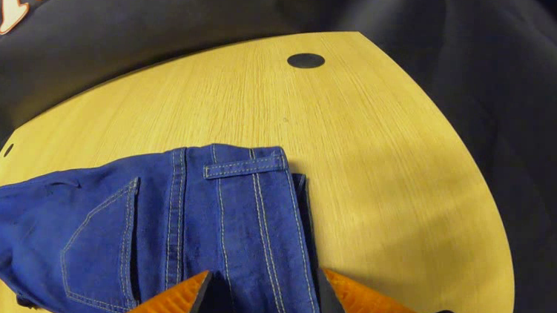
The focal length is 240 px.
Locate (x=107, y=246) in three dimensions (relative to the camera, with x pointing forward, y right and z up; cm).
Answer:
(14.9, -14.3, -8.3)

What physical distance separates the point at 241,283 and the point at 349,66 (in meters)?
0.334

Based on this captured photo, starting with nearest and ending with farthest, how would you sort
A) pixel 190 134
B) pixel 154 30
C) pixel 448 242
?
pixel 448 242 → pixel 190 134 → pixel 154 30

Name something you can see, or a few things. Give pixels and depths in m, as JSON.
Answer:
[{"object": "table", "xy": [394, 188], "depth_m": 0.193}, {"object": "jeans", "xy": [142, 232], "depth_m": 0.158}]

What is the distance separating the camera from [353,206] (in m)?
0.188

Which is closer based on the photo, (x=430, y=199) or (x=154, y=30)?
(x=430, y=199)

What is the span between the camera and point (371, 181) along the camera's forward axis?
0.200m

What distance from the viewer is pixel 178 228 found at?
0.165m

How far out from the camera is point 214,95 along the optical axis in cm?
31.2

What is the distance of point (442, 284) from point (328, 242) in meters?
0.109

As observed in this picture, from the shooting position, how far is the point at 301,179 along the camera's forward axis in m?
0.199

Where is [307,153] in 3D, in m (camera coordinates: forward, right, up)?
(0.229, 0.028, 0.003)

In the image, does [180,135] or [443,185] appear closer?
[443,185]

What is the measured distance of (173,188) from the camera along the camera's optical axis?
189 millimetres

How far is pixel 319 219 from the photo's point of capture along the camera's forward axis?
18.4 cm

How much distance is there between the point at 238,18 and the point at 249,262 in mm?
467

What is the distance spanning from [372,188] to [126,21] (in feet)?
1.710

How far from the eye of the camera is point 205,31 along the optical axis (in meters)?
0.407
